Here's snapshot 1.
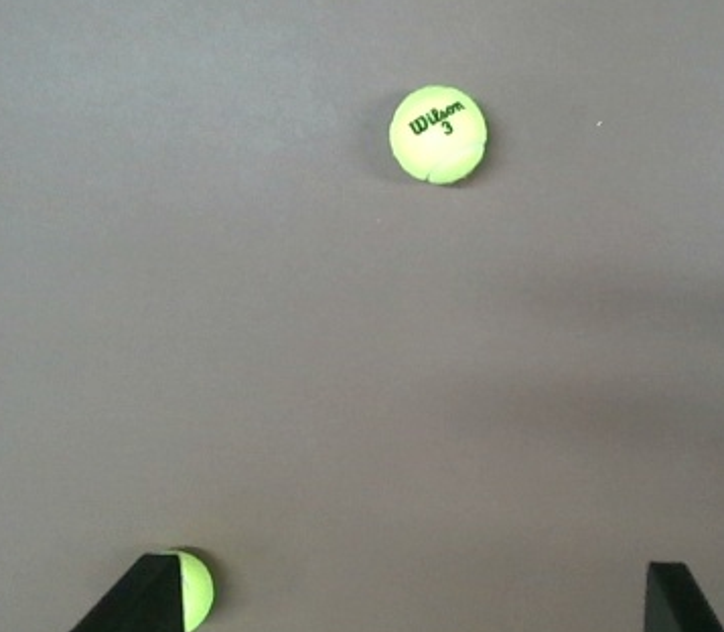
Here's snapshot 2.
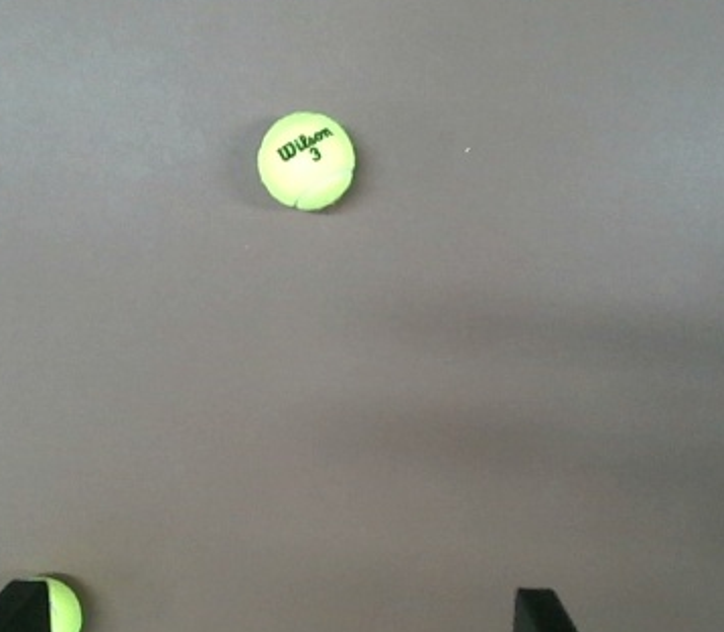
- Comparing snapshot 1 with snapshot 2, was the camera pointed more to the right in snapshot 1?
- no
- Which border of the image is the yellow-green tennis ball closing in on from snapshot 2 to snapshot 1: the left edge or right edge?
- right edge
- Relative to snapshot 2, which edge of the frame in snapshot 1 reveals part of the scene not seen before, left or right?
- left
